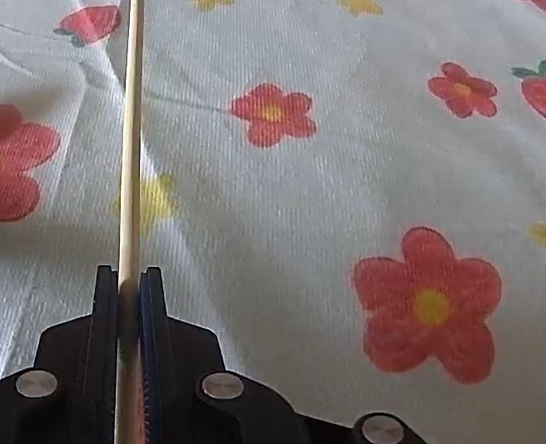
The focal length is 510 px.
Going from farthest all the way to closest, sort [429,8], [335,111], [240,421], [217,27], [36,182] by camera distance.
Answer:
[429,8]
[217,27]
[335,111]
[36,182]
[240,421]

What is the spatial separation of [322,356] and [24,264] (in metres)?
0.10

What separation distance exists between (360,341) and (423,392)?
0.03 metres

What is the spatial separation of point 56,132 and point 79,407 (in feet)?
0.48

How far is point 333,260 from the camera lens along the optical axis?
0.17m

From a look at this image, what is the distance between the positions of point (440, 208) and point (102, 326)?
135 mm

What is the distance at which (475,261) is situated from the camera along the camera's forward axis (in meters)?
0.18

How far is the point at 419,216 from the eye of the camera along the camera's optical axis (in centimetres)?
18.5

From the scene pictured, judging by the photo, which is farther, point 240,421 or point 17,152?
point 17,152

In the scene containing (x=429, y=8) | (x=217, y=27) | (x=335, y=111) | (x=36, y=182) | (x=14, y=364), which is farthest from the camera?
(x=429, y=8)

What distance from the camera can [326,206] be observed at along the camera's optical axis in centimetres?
18.4

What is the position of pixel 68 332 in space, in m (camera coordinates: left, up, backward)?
(0.039, -0.023, -0.095)

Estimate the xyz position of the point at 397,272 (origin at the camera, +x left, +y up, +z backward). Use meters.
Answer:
(-0.043, -0.018, -0.171)

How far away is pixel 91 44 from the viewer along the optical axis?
225 millimetres

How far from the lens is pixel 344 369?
152 mm

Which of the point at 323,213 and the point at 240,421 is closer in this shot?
the point at 240,421

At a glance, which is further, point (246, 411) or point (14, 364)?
point (14, 364)

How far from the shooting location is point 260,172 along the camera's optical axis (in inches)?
7.48

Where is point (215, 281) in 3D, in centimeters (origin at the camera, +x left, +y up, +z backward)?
(1.8, -1.9, -16.4)

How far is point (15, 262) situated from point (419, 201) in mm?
147

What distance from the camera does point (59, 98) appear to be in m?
0.20

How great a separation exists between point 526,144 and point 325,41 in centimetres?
10.7

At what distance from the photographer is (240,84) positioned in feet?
0.71
